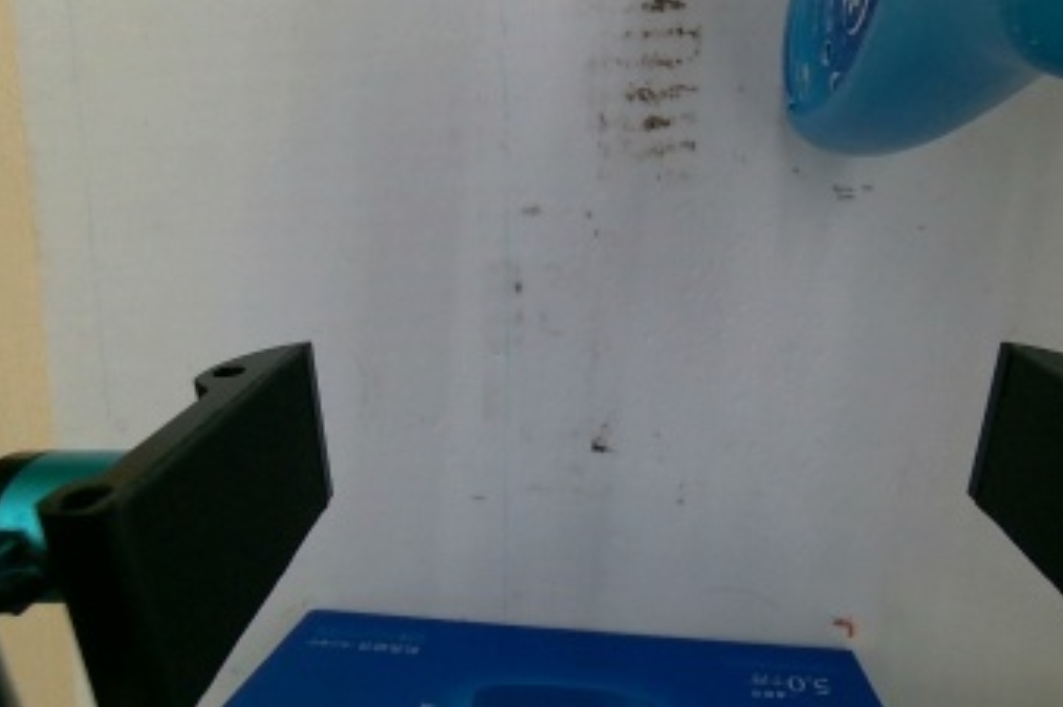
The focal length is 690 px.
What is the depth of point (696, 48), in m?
0.27
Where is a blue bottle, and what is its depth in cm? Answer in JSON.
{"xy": [913, 48], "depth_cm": 15.0}
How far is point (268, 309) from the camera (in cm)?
29.1
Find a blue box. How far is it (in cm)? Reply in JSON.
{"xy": [363, 670], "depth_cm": 26.9}
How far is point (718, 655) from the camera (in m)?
0.29
